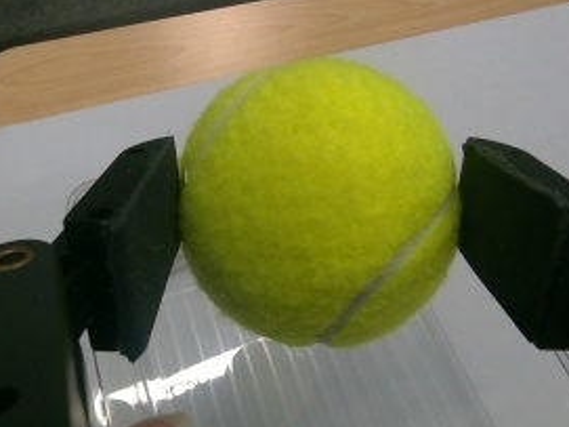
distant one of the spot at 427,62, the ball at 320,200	spot at 427,62
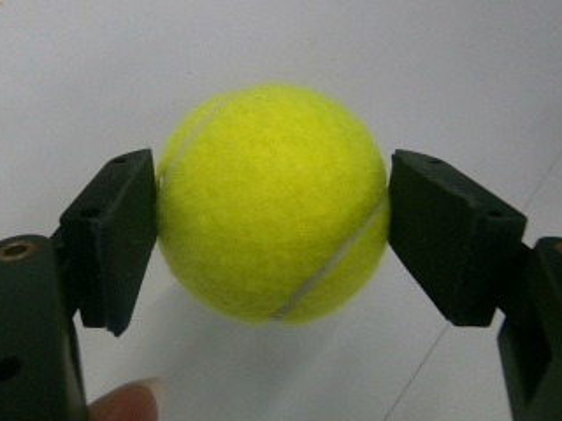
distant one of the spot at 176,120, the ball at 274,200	spot at 176,120
